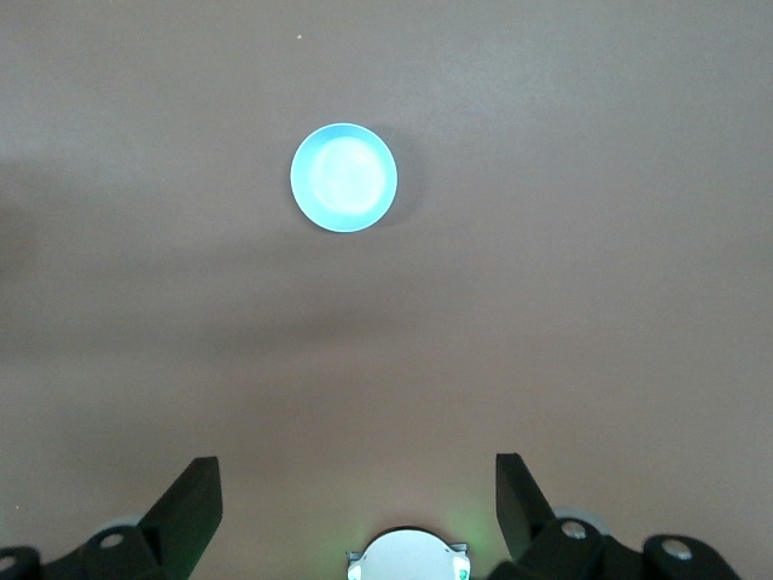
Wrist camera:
Aligning with the light blue bowl at pixel (344, 169). Lateral correction? Vertical correction in inches?
1.5 in left, 6.2 in up.

